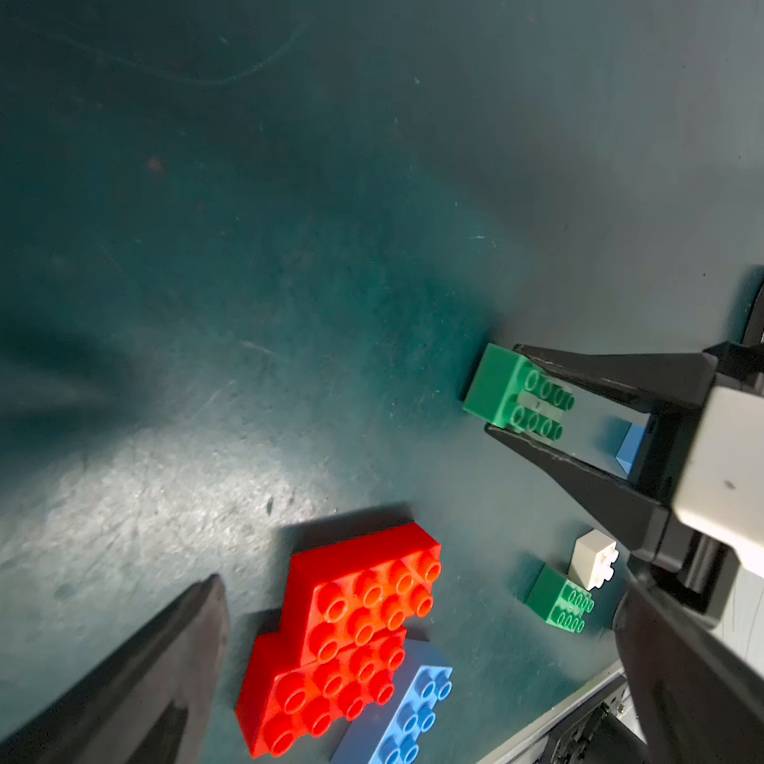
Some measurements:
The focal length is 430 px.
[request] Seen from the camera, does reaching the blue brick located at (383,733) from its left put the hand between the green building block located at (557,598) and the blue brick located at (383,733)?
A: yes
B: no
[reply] B
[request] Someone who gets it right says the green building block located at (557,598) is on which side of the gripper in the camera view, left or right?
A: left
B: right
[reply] B
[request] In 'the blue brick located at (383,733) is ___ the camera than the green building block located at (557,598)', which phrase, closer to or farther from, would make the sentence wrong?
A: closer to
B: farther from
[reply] B
